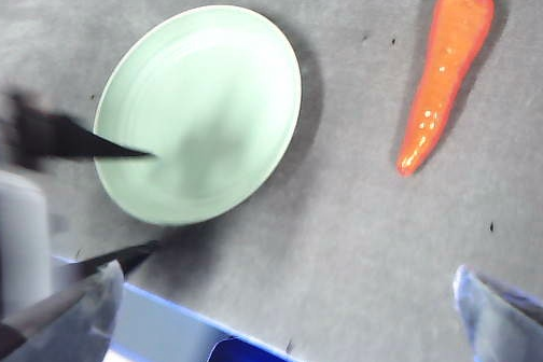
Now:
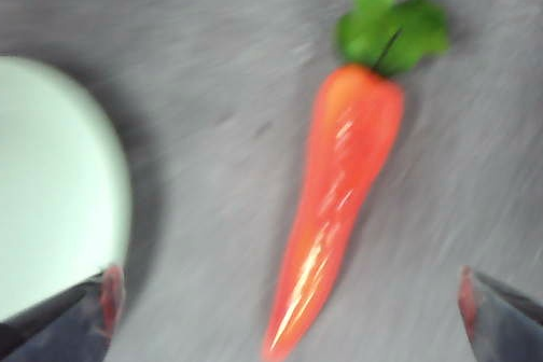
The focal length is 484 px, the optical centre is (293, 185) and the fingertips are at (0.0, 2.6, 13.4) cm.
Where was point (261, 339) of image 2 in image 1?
[393, 168]
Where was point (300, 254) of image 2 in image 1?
[422, 109]
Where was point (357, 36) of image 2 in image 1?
out of view
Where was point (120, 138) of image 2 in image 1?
[294, 55]
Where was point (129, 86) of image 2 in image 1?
[300, 23]
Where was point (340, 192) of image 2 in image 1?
[451, 65]
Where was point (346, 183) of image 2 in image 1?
[454, 59]
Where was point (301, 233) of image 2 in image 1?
[422, 95]
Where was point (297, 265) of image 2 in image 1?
[420, 117]
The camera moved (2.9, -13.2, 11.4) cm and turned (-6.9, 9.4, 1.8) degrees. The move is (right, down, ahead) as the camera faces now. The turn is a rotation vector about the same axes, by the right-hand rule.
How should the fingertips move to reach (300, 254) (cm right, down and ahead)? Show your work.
Same point in image 1: (422, 109)
Lens distortion: small
Without the rotation = (422, 109) rotated by (6.9, -9.4, -1.8) degrees = (339, 48)
Disparity in y = 48 - 254 = -206 px
Pixels from centre = 48 - 185 = -137 px
Depth = (focal length * move down - pixels from centre * move ahead) / disparity = (484 * (-13.2) - (-137) * 11.4) / (-206) = (-6388.8 - (-1561.8)) / (-206) = -4827 / (-206) = 23.4 cm
Right of the camera = (x - centre x) * depth / focal length = (300 - 293) * 23.4 / 484 = 0.3 cm
Down from the camera = (y - centre y) * depth / focal length = (254 - 185) * 23.4 / 484 = 3.3 cm
From the fingertips = (right, down, depth) - fingertips = (0.3, 3.3, 23.4) - (0.0, 2.6, 13.4) = (0.3, 0.7, 10.0) cm
Between the fingers? no
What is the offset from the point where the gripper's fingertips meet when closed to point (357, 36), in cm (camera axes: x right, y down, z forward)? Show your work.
Same point in image 1: out of view, so can't triangulate
Depth ~ 22.0 cm
Right of the camera = (x - centre x) * depth / focal length = (357 - 293) * 22.0 / 484 = 2.9 cm
Down from the camera = (y - centre y) * depth / focal length = (36 - 185) * 22.0 / 484 = -6.8 cm
From the fingertips = (right, down, depth) - fingertips = (2.9, -6.8, 22.0) - (0.0, 2.6, 13.4) = (2.9, -9.4, 8.6) cm
Between the fingers? no
